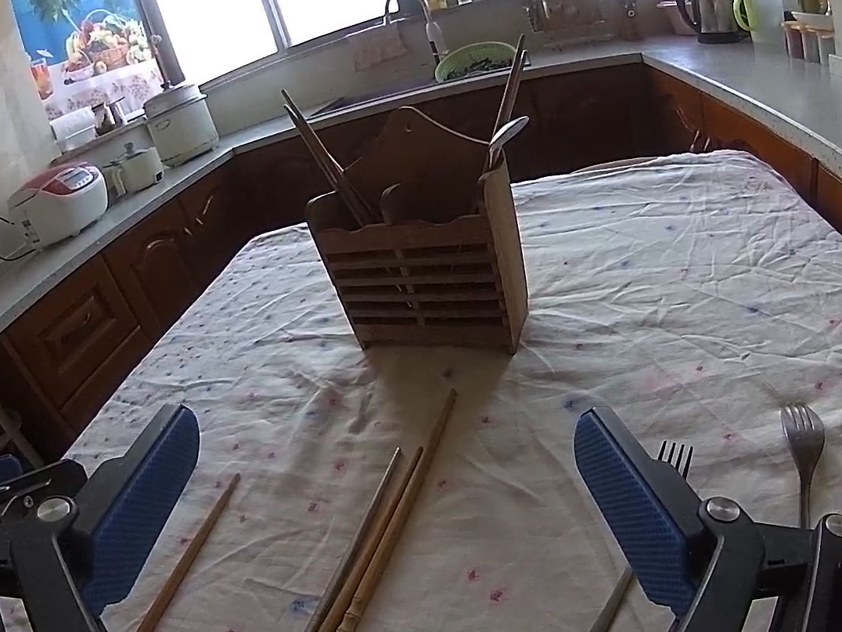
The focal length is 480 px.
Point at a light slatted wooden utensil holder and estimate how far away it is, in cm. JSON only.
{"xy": [440, 276], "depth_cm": 35.1}
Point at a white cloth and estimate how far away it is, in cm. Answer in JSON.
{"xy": [692, 297], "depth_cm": 33.4}
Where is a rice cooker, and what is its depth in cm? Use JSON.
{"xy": [58, 203], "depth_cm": 114.3}
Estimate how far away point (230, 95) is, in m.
2.199
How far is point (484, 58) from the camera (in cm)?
160.0
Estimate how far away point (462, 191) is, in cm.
37.1
